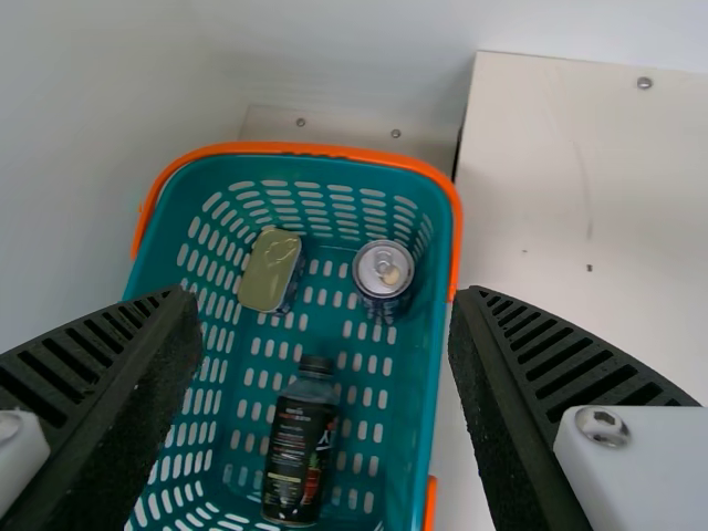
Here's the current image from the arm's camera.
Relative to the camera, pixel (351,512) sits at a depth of 46.7 cm.
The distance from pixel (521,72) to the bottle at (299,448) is 44.5 cm.
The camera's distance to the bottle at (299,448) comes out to 42.6 cm.
